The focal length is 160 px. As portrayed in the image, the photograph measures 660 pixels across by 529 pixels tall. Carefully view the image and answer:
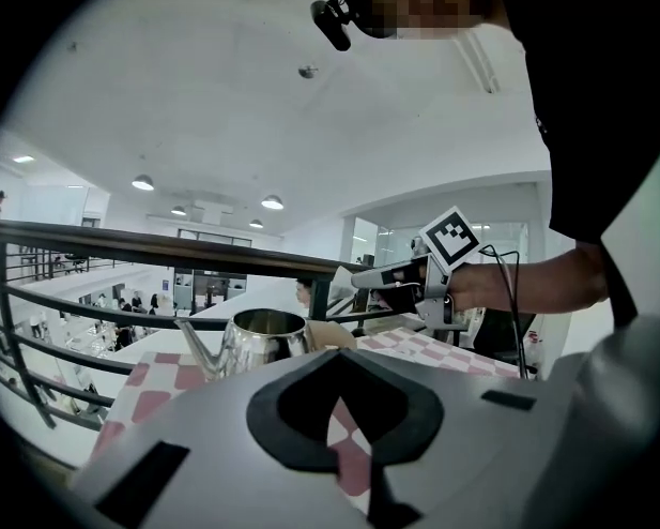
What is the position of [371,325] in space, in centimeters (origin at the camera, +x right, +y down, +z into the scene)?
(83.0, 120.9, 305.3)

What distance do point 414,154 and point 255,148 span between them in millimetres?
3416

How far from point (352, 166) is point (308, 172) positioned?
1433 mm

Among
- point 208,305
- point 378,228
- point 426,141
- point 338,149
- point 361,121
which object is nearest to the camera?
point 426,141

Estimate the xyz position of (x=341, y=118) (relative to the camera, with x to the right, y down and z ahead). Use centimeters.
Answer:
(19.9, -262.3, 231.7)

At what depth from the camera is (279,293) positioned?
79.55 inches

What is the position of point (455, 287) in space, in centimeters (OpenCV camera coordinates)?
(17.5, 3.2, 19.1)

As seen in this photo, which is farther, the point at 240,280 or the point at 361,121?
the point at 240,280

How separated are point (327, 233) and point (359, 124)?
2588mm

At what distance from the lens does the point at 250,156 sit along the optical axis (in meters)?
3.409

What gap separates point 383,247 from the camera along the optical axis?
4638 millimetres

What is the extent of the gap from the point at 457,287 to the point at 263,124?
3.941m

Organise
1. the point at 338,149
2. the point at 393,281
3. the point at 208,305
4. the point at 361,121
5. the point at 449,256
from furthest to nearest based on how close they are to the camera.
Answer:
the point at 208,305 > the point at 338,149 > the point at 361,121 > the point at 393,281 > the point at 449,256

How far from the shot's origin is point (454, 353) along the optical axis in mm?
479

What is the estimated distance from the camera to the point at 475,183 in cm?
136.4

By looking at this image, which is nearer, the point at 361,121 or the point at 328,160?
the point at 361,121

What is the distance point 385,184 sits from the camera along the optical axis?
7.735 ft

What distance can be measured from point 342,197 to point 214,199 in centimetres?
526.4

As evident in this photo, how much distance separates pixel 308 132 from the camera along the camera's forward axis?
8.880 ft

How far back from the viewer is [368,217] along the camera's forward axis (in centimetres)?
404.2

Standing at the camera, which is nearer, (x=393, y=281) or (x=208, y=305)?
(x=393, y=281)

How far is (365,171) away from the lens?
8.929ft

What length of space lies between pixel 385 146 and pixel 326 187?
1.793 metres
